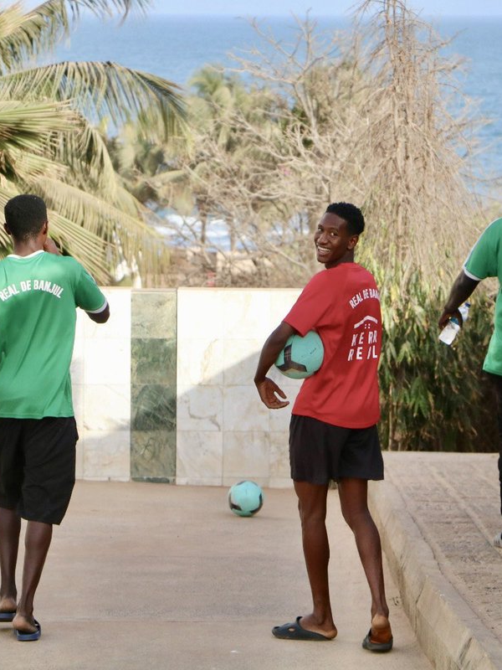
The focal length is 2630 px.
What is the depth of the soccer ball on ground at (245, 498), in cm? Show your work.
Opposite edges: (245, 480), (245, 516)
Real size: about 26.5 cm
Size in pixels = 516 - 480 = 36 px
Distance = focal length * real size / size in pixels = 2630 * 26.5 / 36 = 1936.0 cm
